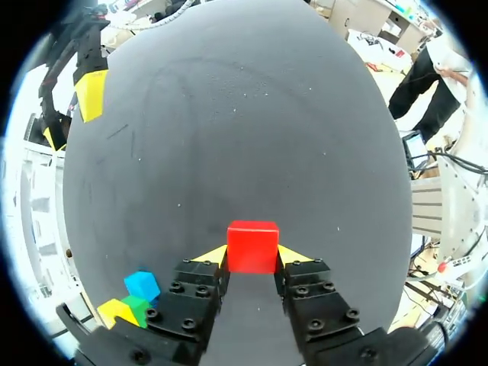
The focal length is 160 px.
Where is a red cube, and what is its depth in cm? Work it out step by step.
Pixel: (252, 239)
Opposite edges: (227, 246), (277, 248)
Apparent span = √((277 − 227)² + (248 − 246)²) = 50 px
Physical span ≈ 3.1 cm
Distance = focal length × physical span ÷ apparent span = 160 × 3.1 ÷ 50 = 9.9 cm
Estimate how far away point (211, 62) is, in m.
0.16
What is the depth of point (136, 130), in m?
0.17
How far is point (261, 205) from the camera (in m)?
0.15
